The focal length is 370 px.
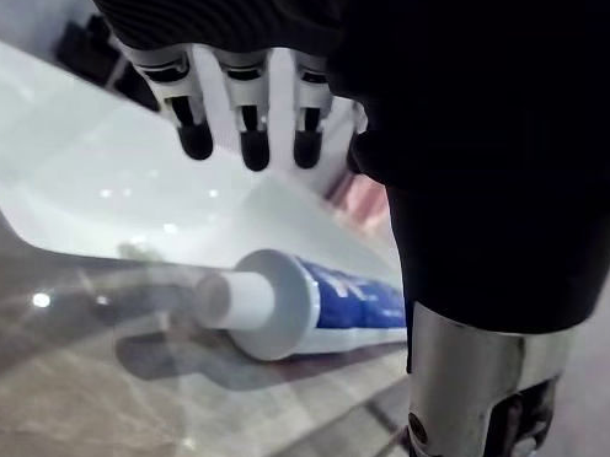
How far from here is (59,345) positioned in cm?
8.6

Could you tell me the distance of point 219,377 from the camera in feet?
0.37

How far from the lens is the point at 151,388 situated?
93 mm

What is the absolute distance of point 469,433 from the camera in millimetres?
69

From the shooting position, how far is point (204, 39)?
74 mm

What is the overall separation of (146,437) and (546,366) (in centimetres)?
7.9

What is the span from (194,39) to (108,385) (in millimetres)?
79

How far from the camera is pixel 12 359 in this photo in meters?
0.08

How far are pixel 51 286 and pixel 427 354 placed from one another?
9.7 cm

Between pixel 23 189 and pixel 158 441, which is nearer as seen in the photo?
pixel 158 441

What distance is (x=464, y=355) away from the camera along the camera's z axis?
63 mm

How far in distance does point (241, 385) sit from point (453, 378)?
71 mm

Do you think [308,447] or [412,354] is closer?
[412,354]

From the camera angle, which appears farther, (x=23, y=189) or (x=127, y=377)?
(x=23, y=189)

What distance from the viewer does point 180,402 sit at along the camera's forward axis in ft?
0.31

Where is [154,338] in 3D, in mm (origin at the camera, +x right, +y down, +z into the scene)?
(-45, 33, 107)

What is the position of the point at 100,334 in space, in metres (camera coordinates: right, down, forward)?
(-0.056, 0.029, 0.098)

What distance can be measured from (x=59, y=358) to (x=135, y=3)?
7.7cm

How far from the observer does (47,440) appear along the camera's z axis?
6.7 cm

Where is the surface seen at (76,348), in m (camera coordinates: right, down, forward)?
(-0.057, 0.030, 0.089)

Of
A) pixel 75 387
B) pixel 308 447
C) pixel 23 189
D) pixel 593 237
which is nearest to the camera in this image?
pixel 593 237

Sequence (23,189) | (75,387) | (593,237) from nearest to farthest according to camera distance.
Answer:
(593,237), (75,387), (23,189)
